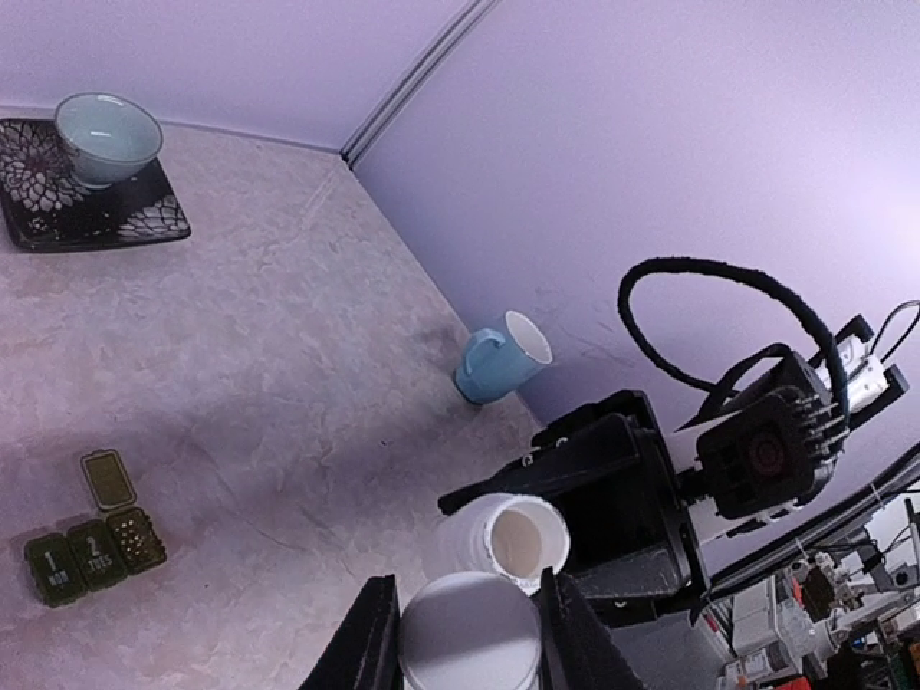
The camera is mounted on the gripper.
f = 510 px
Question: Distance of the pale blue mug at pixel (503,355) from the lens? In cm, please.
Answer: Roughly 59.9 cm from the viewpoint.

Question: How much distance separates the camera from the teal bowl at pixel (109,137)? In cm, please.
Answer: Estimated at 40.4 cm.

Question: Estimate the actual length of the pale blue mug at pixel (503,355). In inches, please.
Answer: Best guess, 5.0 in.

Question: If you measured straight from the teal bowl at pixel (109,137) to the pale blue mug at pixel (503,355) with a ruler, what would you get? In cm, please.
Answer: It comes to 50.8 cm.

